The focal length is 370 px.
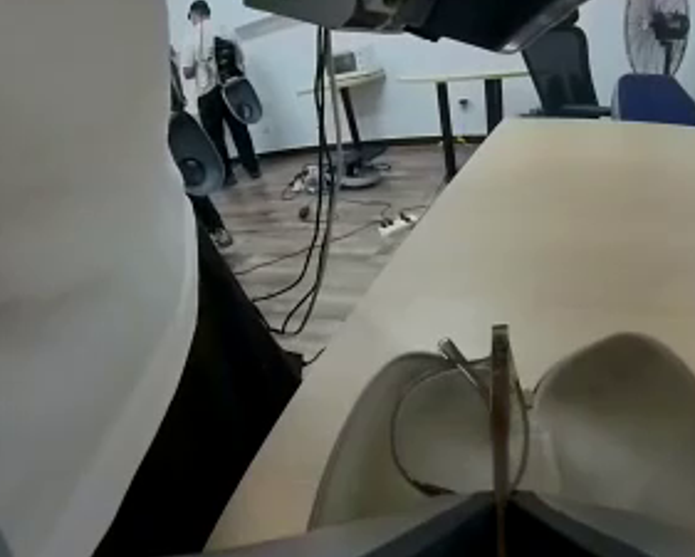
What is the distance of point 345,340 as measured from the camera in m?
0.272

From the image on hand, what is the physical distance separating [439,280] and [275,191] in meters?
3.298

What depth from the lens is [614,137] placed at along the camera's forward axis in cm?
53.8

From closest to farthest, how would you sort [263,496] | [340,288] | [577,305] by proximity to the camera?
1. [263,496]
2. [577,305]
3. [340,288]

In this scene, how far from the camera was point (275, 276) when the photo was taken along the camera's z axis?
221.6 cm

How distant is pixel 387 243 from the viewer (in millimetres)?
2150

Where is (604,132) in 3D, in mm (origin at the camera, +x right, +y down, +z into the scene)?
(456, -296, 569)

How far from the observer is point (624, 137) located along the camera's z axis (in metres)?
0.528

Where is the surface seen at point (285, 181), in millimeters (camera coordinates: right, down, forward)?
(-582, -869, 3604)

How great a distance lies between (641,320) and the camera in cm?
19.4

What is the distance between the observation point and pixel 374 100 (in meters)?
3.538

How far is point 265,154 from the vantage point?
14.813 feet

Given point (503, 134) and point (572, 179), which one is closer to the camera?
point (572, 179)

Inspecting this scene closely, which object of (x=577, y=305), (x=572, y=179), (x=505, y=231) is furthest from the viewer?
(x=572, y=179)

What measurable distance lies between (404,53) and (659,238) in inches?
138.91

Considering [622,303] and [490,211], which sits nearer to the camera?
[622,303]

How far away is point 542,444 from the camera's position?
0.485 ft

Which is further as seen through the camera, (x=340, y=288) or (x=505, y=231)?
(x=340, y=288)

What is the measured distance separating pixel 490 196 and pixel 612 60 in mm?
3212

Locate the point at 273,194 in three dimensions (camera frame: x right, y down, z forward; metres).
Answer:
(-0.645, -0.709, 3.388)

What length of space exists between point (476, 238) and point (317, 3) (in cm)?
25.1

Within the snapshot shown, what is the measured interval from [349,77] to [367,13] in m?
3.440

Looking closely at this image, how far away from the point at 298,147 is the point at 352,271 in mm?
2657
